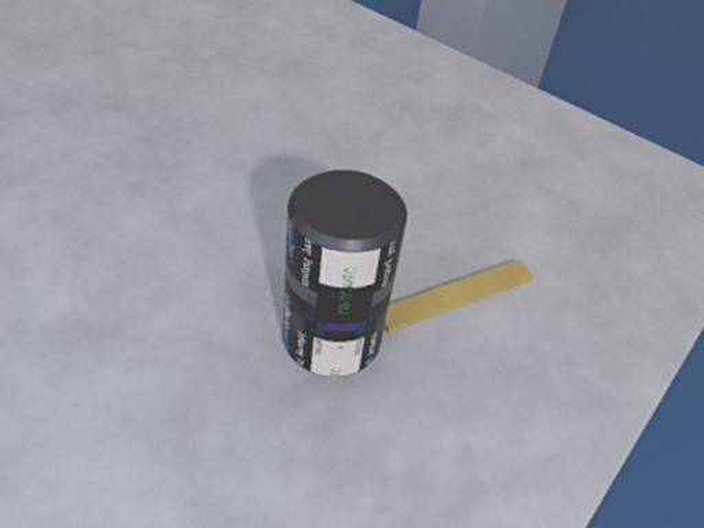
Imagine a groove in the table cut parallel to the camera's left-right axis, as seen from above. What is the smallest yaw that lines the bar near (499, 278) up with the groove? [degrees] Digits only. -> 28
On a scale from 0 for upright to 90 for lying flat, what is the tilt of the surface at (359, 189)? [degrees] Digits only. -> 90
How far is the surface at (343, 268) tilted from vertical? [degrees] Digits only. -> 0
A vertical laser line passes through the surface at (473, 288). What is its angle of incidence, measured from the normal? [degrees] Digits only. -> 1
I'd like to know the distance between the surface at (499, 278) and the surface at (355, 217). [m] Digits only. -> 0.18
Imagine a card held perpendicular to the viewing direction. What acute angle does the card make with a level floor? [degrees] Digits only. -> 44
